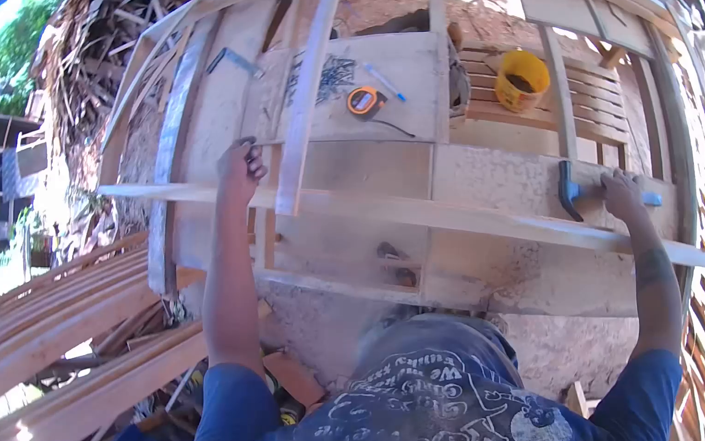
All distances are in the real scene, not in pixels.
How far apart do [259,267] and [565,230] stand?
0.673 metres

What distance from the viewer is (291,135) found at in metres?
0.503

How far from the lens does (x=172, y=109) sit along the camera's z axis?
0.777 meters

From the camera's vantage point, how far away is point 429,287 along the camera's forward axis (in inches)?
22.10

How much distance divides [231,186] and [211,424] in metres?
0.317

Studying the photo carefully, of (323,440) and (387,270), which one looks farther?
(387,270)

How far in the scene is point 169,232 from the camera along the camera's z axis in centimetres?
76.4

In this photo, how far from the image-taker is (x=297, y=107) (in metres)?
0.503

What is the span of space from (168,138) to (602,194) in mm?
1234

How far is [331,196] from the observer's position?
143.1 centimetres

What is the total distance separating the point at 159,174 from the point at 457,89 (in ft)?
3.331

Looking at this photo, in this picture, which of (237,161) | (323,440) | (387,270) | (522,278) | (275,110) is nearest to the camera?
(323,440)

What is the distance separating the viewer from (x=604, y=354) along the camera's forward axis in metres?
1.005

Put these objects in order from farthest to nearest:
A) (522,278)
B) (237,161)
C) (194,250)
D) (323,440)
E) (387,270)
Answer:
(387,270) > (194,250) > (522,278) > (237,161) > (323,440)

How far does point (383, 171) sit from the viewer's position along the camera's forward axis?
126.8cm

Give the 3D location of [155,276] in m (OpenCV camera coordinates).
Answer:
(-0.663, 0.174, 0.772)

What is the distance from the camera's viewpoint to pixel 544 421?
161 mm

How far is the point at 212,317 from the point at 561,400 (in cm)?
183.0

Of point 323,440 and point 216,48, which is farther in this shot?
point 216,48

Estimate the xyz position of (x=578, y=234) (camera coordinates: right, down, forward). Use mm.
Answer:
(370, 17, 357)

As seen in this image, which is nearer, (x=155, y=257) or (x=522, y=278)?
(x=522, y=278)

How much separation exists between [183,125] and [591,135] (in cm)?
147.5

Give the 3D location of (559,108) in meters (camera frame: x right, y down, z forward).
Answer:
(0.488, -0.279, 0.506)
